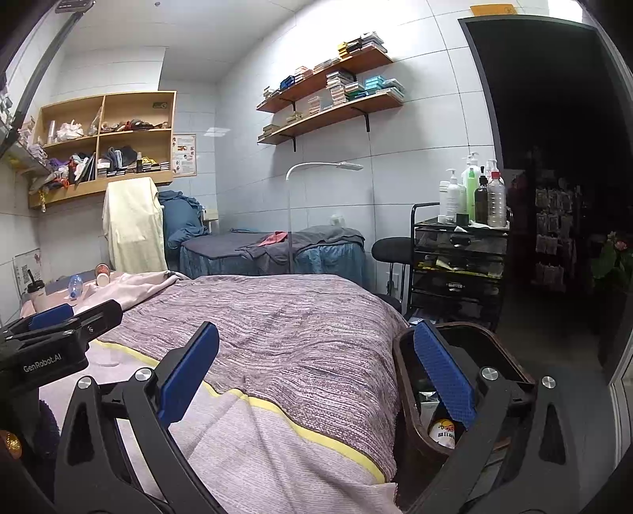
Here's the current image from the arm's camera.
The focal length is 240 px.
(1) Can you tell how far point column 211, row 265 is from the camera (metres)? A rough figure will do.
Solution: About 1.48 metres
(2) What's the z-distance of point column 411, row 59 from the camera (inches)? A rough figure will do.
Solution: About 39 inches
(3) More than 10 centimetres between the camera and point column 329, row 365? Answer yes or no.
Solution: Yes
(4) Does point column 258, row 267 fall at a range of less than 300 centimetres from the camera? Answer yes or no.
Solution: Yes
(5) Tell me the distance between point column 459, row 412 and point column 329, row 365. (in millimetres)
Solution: About 229 millimetres
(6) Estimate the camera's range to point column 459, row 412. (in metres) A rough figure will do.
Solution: About 0.06 metres
